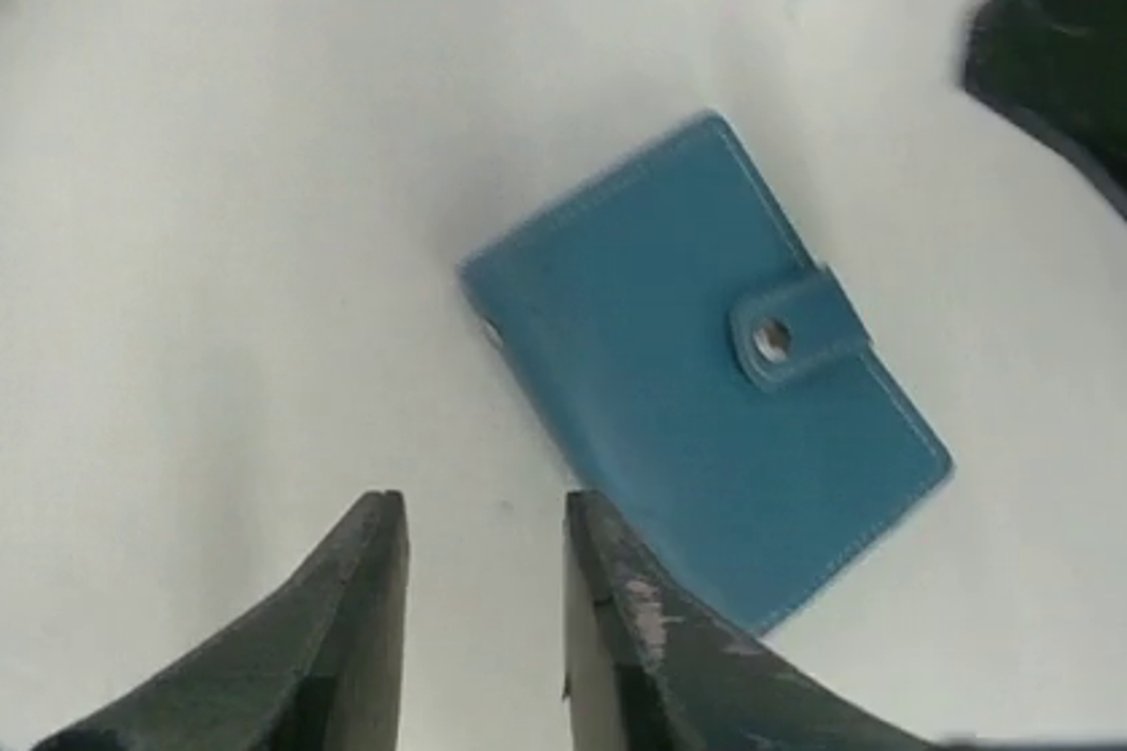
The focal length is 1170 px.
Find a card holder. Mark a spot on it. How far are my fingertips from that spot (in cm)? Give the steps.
Where the fingertips would meet: pixel (484, 521), depth ≈ 14.9 cm
Card holder: pixel (684, 337), depth ≈ 26.0 cm
Forward = object depth - fingertip depth = 26.0 - 14.9 = 11.1 cm
Right of the fingertips ≈ 4.3 cm
Down from the fingertips ≈ -2.7 cm
Distance = √(forward² + right² + down²) = √(11.1² + 4.3² + (-2.7)²) = 12.2 cm
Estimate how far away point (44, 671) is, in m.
0.214
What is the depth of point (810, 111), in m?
0.313
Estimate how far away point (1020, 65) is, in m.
0.156
